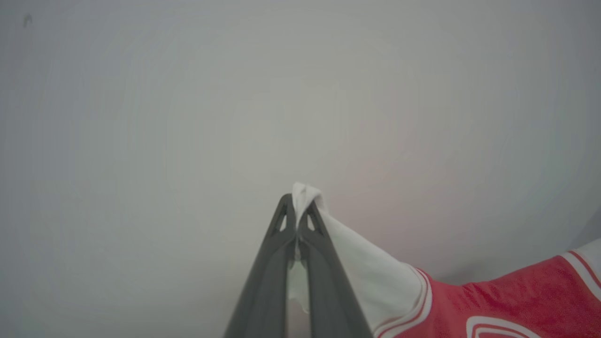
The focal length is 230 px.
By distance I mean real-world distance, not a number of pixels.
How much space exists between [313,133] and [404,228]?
0.20m

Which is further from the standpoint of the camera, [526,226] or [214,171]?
[526,226]

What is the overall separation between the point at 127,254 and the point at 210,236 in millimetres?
104

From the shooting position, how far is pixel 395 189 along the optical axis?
0.34 m

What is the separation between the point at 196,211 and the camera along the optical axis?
0.30 m

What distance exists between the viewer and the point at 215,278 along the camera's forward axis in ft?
1.03

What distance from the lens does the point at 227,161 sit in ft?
0.96

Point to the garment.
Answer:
[516,300]

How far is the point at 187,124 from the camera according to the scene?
0.28 m

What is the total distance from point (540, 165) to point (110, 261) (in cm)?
65.9

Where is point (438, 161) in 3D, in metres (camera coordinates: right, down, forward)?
(0.210, -0.001, 0.344)

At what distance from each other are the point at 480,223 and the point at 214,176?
411 millimetres

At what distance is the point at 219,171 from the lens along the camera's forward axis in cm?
29.3

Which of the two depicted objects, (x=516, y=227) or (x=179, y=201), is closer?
(x=179, y=201)

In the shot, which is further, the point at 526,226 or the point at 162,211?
the point at 526,226

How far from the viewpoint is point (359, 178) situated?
327 millimetres

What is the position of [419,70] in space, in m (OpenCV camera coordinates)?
(0.170, -0.130, 0.321)

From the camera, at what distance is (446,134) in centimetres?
33.8
